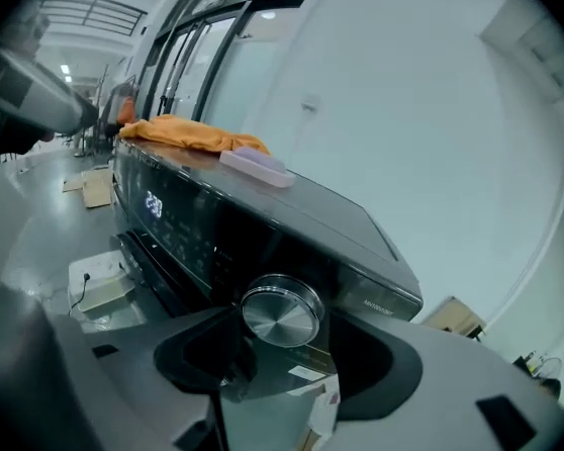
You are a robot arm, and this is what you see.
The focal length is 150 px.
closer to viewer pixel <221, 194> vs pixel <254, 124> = pixel <221, 194>
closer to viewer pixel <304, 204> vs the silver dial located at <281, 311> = silver dial located at <281, 311>
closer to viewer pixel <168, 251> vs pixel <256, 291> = pixel <256, 291>
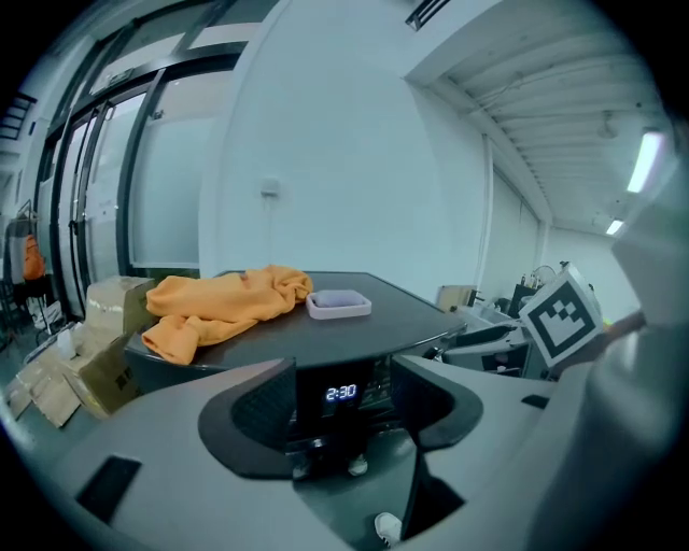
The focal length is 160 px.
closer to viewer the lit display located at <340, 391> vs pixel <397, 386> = pixel <397, 386>
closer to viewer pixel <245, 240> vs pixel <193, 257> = pixel <245, 240>
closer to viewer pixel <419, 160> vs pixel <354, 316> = pixel <354, 316>
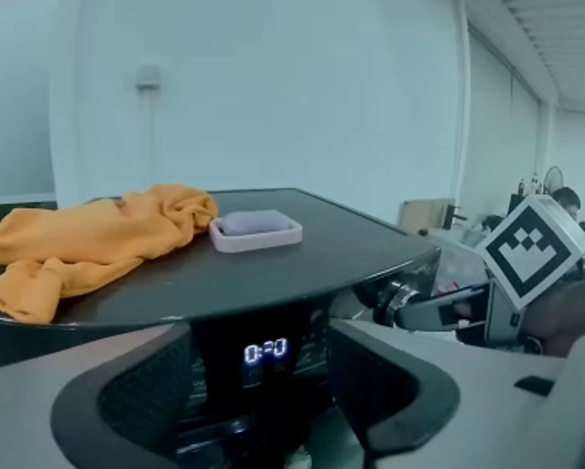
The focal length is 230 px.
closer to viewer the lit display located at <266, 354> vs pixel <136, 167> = lit display located at <266, 354>
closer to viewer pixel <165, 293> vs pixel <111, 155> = pixel <165, 293>
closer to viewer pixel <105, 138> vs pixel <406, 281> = pixel <406, 281>
